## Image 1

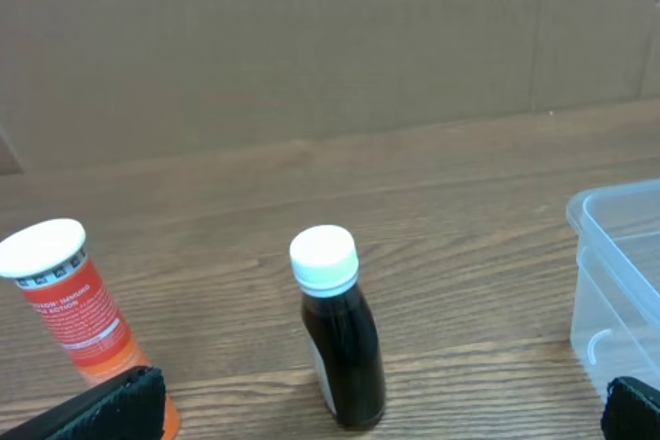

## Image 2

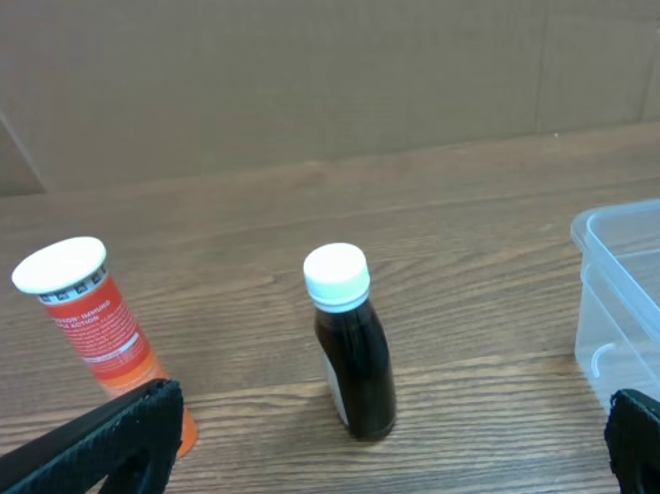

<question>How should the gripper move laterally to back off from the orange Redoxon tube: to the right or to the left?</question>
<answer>right</answer>
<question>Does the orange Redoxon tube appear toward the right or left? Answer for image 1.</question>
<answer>left</answer>
